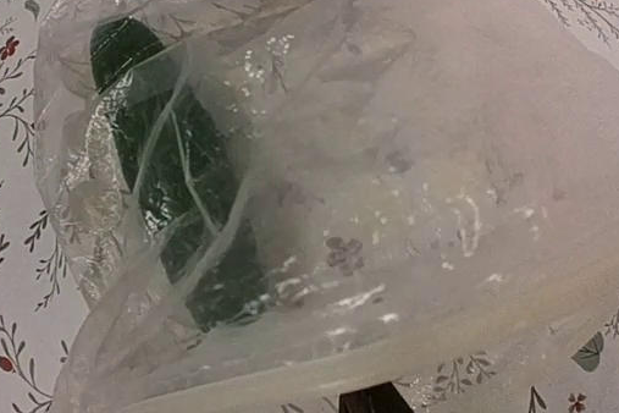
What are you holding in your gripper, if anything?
I don't appear to be holding anything.
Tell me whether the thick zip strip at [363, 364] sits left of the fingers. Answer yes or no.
No.
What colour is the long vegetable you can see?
Dark green
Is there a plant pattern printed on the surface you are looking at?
Yes, there is.
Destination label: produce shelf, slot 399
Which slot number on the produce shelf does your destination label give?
The label gives slot 399.
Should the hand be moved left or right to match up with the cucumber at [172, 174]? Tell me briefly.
From what I can see, left.
